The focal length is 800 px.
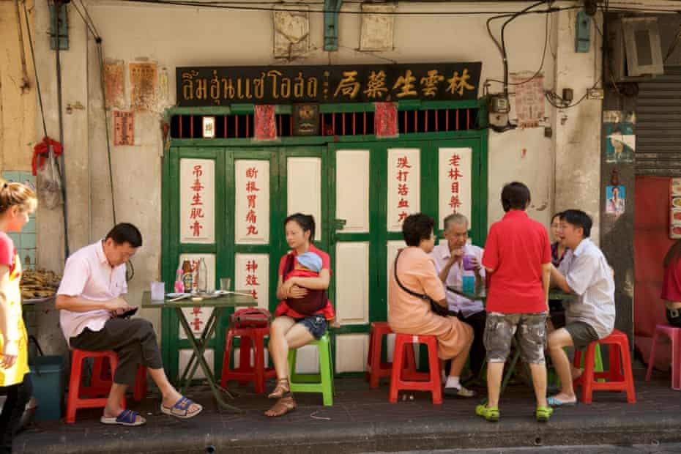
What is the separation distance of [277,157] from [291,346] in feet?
6.65

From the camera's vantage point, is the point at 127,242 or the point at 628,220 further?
the point at 628,220

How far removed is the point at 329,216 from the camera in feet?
25.1

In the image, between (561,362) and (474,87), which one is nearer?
(561,362)

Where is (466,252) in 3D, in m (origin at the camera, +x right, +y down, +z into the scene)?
(1.16, 0.24, 7.30)

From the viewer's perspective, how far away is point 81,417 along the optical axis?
6242mm

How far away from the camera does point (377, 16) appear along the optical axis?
7.61m

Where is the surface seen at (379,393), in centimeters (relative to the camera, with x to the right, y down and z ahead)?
(35, 148, 709)

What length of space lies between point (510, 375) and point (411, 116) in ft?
8.81

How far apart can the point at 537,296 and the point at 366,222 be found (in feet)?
7.28

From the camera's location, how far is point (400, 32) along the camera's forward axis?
768 centimetres

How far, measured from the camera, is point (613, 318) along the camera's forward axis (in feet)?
21.4

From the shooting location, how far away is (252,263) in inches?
298

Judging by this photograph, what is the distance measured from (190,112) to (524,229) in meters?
3.34

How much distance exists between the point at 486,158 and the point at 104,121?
11.9ft

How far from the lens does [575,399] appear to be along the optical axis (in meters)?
6.57

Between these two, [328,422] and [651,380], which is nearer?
[328,422]

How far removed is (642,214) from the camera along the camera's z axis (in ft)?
26.8

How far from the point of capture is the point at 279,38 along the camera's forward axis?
7.52 m

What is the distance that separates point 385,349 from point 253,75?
2901mm

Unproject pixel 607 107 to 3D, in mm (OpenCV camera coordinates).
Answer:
(2620, -1175, 7820)
